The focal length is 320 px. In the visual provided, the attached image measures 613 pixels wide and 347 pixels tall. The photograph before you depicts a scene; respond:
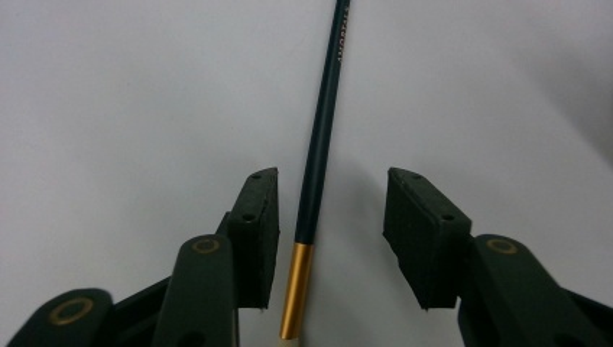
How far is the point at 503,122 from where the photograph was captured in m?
0.126

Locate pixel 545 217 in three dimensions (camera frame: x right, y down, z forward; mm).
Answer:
(95, 18, 124)

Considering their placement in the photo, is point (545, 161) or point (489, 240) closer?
point (489, 240)

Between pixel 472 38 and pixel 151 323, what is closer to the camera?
pixel 151 323

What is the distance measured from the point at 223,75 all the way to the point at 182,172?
0.043 meters

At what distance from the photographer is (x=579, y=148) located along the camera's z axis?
12.5 cm

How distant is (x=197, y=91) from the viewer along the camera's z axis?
128mm

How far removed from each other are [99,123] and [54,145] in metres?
0.020

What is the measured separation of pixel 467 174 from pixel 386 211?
0.140ft

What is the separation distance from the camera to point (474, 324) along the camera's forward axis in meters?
0.066

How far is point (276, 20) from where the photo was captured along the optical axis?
13.0cm

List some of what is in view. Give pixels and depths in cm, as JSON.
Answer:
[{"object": "dark green pencil", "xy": [323, 130], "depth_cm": 12.3}, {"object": "gold ferrule", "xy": [297, 288], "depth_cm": 11.9}]

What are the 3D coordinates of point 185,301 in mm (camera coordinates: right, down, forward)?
(-20, 22, 52)

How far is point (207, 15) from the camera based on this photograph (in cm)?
13.0

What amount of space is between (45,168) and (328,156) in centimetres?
11.5

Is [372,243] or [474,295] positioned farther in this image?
[372,243]

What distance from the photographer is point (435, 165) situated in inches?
4.94

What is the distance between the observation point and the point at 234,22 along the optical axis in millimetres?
130
